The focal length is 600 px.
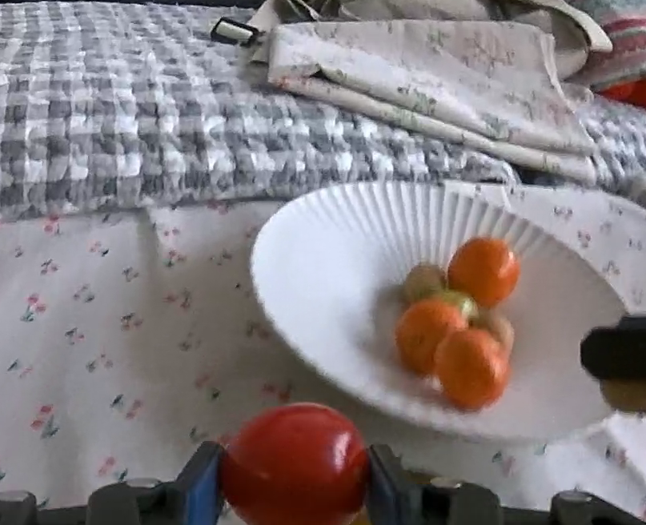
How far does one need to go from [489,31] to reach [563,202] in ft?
0.802

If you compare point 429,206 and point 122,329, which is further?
point 429,206

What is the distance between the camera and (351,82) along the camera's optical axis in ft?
1.509

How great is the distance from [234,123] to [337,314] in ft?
0.609

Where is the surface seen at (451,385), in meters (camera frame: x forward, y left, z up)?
(0.248, -0.055, -0.052)

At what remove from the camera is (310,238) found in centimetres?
33.0

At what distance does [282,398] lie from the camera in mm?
270

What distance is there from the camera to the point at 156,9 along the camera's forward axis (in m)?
0.732

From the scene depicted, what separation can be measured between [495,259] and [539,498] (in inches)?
5.26

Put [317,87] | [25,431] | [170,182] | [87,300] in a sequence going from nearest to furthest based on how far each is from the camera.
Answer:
[25,431] < [87,300] < [170,182] < [317,87]

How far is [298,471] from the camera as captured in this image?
0.126m

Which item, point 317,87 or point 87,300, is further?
point 317,87

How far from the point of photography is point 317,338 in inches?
10.48

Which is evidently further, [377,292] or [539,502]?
[377,292]

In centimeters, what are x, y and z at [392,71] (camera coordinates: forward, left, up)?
(53.9, -6.6, 18.0)

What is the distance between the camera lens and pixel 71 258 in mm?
325

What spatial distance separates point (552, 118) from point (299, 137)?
0.869 feet

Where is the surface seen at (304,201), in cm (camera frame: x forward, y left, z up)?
(34.5, 1.1, 3.6)

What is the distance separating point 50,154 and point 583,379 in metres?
0.347

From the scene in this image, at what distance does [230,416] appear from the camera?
0.254 metres

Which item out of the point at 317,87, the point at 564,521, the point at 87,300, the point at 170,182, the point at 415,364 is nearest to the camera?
the point at 564,521

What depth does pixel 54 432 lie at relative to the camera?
230 mm

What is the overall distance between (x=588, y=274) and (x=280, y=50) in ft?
1.044
